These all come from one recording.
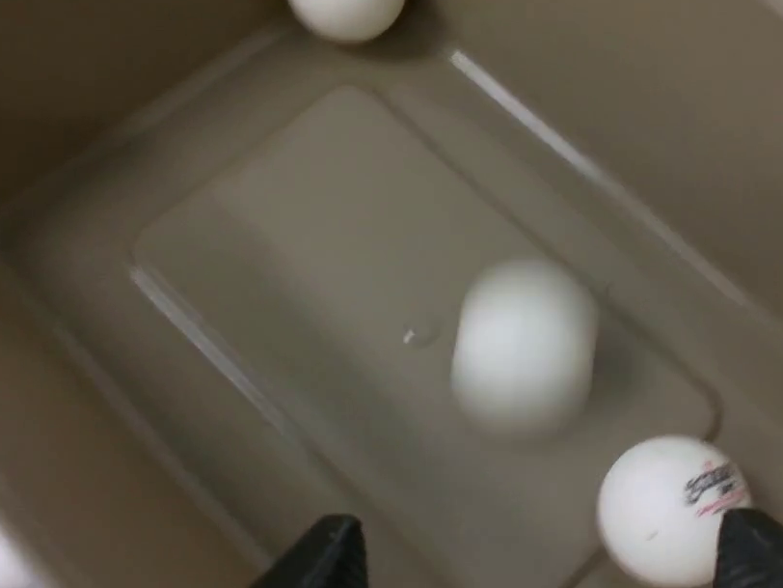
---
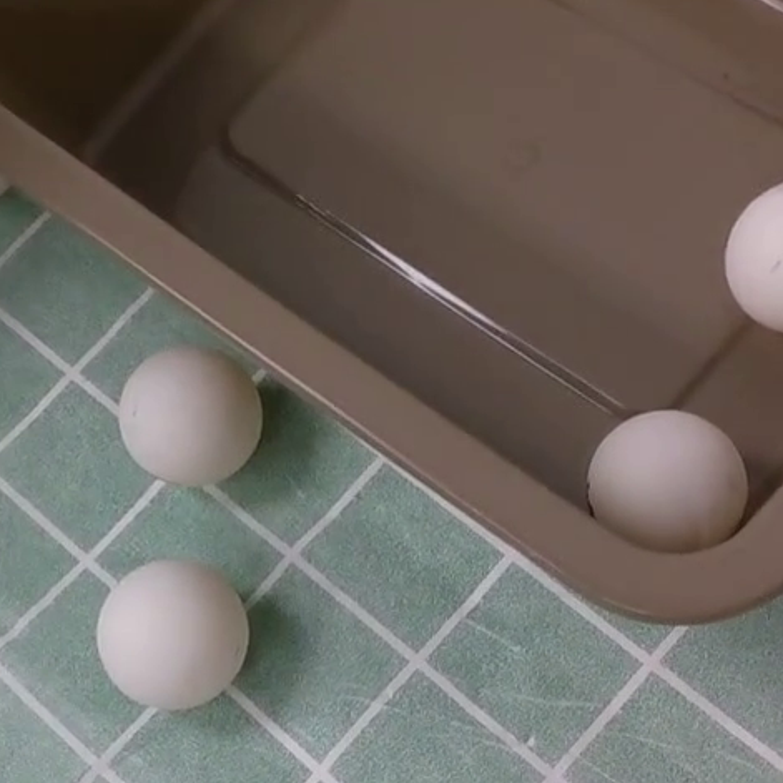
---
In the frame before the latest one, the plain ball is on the right.
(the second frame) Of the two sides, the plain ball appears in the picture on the left.
